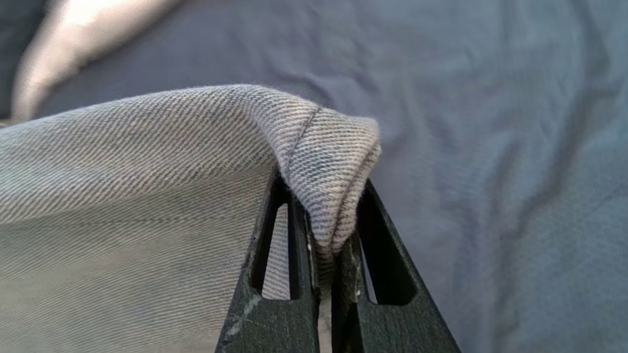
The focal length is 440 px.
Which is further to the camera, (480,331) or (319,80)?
(319,80)

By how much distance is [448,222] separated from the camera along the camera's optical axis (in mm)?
435

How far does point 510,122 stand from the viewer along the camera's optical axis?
0.45 m

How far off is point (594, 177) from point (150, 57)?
59.9cm

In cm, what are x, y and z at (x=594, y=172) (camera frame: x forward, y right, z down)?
(40.9, 25.3, -0.3)

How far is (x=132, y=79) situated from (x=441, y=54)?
0.46 m

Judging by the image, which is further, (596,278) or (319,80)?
(319,80)

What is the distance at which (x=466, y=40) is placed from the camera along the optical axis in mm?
493

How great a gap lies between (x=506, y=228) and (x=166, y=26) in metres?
0.57

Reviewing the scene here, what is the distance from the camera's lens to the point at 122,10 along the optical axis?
0.65 metres

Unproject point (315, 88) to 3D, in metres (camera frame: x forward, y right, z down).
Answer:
(0.539, 0.001, -0.110)

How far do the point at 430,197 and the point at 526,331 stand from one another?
0.14 metres

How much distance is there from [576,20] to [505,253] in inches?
9.92

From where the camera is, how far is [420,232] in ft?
1.44

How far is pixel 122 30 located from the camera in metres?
0.65

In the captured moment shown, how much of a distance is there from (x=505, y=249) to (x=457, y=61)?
210 mm

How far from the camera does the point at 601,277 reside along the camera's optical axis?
0.38 m

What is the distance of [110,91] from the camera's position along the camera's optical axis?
2.182 ft

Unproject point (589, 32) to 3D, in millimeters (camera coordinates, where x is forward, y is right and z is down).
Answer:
(452, 274, -144)

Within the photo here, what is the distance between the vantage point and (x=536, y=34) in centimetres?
47.0

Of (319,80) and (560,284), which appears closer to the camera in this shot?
(560,284)
